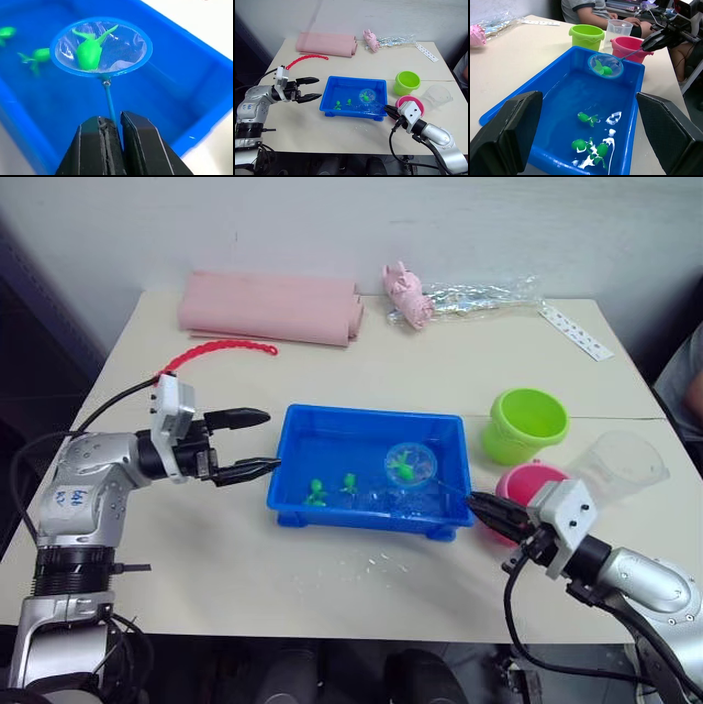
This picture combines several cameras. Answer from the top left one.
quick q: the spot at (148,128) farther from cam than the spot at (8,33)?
no

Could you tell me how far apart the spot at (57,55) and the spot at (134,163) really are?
12.9 cm

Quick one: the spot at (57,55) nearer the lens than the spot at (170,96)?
yes

